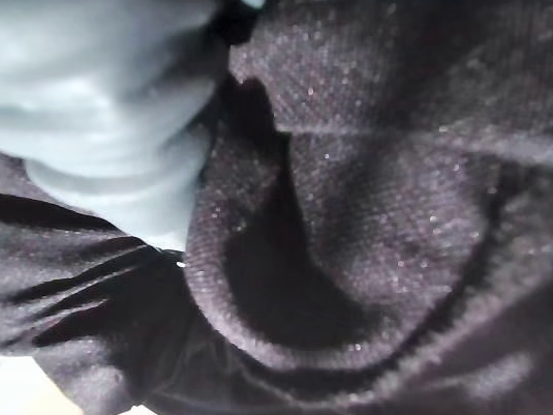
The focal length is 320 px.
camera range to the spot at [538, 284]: 7.5 cm
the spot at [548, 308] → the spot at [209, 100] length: 9.2 cm
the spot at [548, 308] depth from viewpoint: 8.2 cm
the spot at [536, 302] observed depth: 7.5 cm
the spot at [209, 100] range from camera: 6.6 cm
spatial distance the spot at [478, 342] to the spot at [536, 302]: 1.6 cm
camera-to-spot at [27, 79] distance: 4.6 cm
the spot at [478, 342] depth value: 7.3 cm
